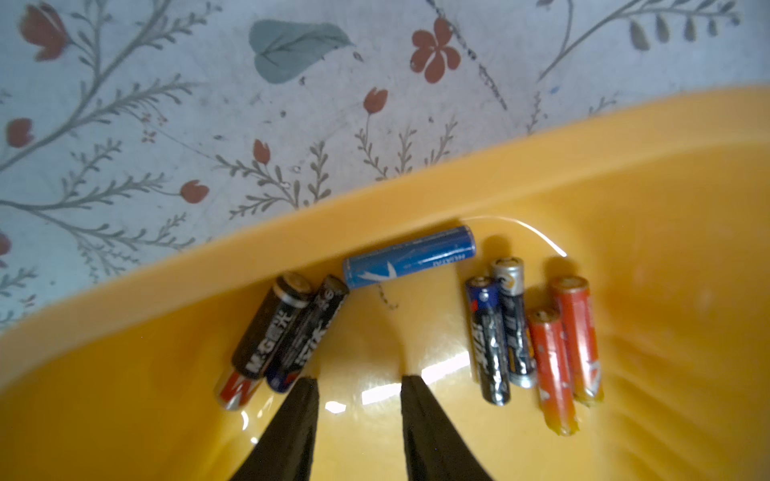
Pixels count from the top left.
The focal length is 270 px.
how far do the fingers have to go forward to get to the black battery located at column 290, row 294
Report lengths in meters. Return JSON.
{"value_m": 0.008}
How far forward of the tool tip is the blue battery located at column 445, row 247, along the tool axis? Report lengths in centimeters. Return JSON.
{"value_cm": 1.1}
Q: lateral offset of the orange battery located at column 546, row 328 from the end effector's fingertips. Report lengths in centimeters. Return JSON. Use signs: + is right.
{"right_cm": 5.9}
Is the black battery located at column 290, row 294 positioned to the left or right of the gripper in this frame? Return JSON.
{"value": "left"}
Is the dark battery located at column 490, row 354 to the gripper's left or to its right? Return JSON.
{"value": "right"}
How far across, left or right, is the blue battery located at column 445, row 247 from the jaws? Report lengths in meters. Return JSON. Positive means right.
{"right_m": 0.024}
